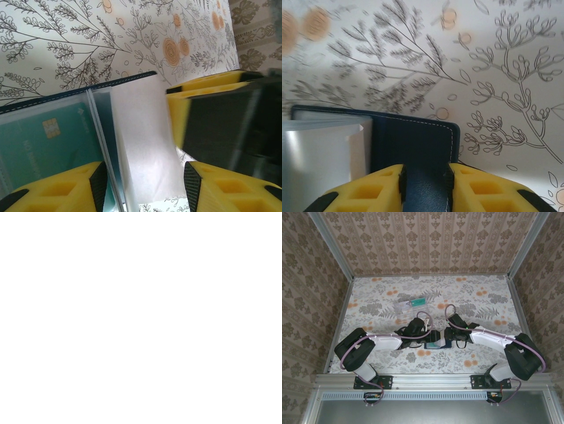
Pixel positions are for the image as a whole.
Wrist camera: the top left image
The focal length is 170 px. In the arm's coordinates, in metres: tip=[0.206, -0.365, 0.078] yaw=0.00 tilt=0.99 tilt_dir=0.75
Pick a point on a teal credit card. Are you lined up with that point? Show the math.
Teal credit card: at (44, 141)
Spot straight below the gripper: (87, 158)
Offset right in the image ≈ -0.036 m
Offset up in the image ≈ 0.015 m
Image right, in the arm's axes = (cos(yaw), sin(yaw)) = (cos(0.00), sin(0.00)) = (1.000, 0.000)
Image up, in the arm's axes = (-sin(yaw), cos(yaw)) = (0.000, 1.000)
Move = offset right * image right + offset up * image up = -0.036 * (1.000, 0.000) + 0.015 * (0.000, 1.000) = (-0.036, 0.015) m
Goal = tip + move = (0.206, -0.365) + (-0.036, 0.015) = (0.170, -0.350) m
Length of the move = sqrt((-0.036)^2 + 0.015^2) = 0.039 m
Lined up (within 0.02 m)? 0.039 >= 0.02, so no
